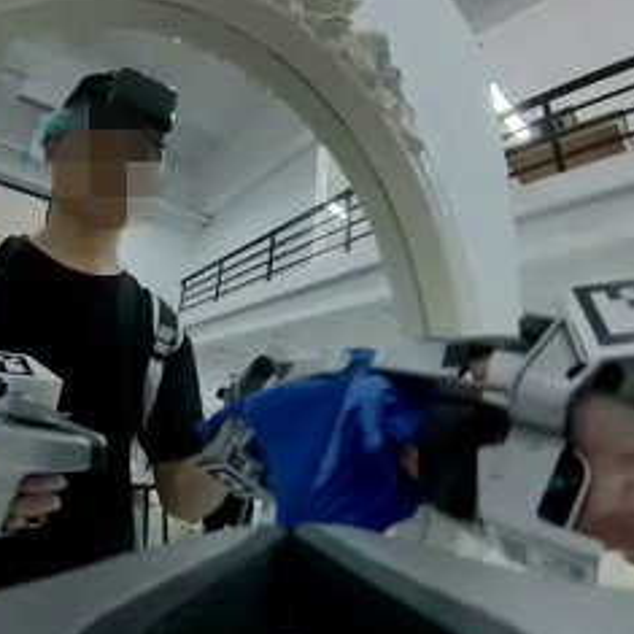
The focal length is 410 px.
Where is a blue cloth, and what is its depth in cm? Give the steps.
Location: (330, 435)
Edges: (269, 482), (419, 421)
Size in pixels = √((419 − 269)² + (482 − 421)²) = 162 px
Physical size ≈ 9.7 cm
Distance = focal length × physical size ÷ size in pixels = 410 × 9.7 ÷ 162 = 24.5 cm
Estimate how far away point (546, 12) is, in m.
2.37
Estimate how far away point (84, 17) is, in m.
0.20
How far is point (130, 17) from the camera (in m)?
0.22
